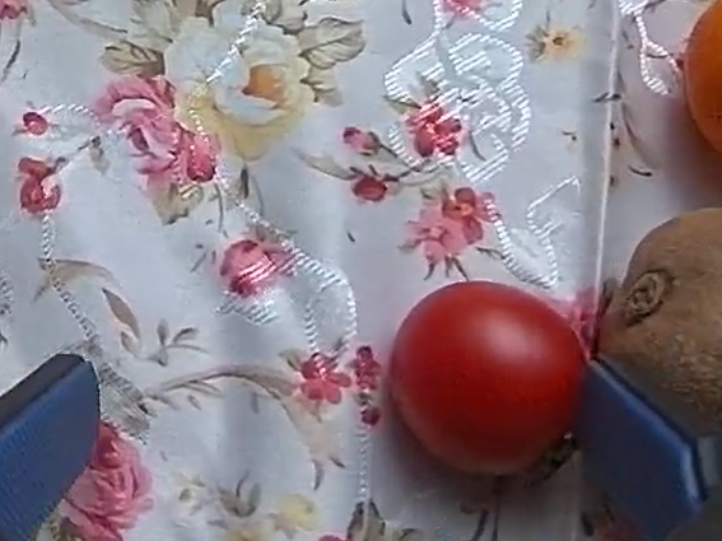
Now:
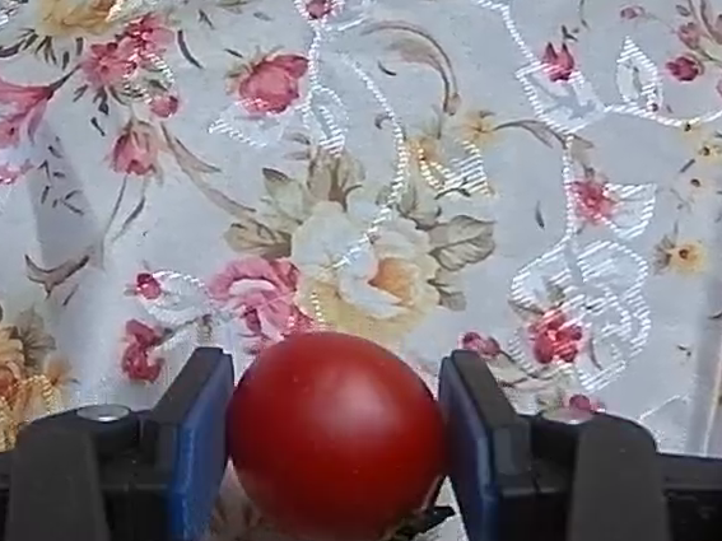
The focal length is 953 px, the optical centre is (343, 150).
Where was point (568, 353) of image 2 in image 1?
[448, 145]
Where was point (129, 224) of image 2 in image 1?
[9, 69]
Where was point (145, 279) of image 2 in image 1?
[31, 117]
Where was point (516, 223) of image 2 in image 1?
[383, 21]
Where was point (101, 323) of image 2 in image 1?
out of view
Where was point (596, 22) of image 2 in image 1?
out of view
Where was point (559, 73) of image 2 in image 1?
out of view
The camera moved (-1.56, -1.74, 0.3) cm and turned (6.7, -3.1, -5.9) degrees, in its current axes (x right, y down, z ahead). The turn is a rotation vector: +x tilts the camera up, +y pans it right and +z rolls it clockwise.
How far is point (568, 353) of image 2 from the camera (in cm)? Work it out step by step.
Match in image 1: (448, 145)
Lens distortion: too large to triangulate
Estimated depth ~ 18.9 cm
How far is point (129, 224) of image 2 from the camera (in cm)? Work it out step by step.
Match in image 1: (9, 69)
Lens distortion: too large to triangulate
Estimated depth ~ 18.7 cm
